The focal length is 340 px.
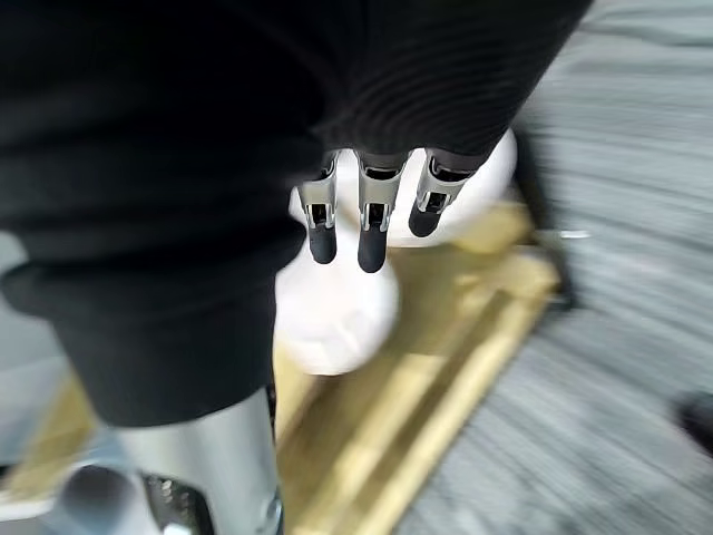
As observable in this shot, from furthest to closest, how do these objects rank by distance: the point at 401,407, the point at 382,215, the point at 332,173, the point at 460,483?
the point at 460,483 > the point at 401,407 > the point at 382,215 > the point at 332,173

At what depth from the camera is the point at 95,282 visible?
0.135ft

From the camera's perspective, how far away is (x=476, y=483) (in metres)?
0.55

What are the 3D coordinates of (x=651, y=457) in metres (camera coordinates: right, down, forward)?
(0.401, 0.235, 0.435)

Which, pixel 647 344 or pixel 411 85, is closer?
pixel 411 85

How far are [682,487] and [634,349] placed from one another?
0.18 meters

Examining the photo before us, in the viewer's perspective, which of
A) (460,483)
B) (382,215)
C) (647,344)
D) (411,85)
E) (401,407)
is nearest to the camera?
(411,85)

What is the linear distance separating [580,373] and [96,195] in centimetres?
62.7

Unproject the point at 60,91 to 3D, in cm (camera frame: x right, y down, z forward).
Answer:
(-2.9, -1.9, 3.4)

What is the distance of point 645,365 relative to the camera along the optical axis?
0.47 m

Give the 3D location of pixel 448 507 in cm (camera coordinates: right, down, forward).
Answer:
(17.2, 38.6, 56.8)

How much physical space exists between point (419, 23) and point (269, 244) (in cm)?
3.8

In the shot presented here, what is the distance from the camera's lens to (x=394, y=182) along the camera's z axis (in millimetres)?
117

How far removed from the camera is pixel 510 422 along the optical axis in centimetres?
54.8

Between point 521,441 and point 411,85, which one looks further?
point 521,441

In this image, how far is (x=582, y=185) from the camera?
58.0cm

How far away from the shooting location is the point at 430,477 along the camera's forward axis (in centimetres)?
60.0

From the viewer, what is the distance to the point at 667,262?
0.48 meters

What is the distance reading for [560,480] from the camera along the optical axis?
1.599 feet

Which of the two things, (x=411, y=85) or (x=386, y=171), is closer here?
(x=411, y=85)

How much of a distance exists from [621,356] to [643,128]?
0.37m

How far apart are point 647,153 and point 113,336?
0.74m

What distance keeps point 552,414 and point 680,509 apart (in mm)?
172
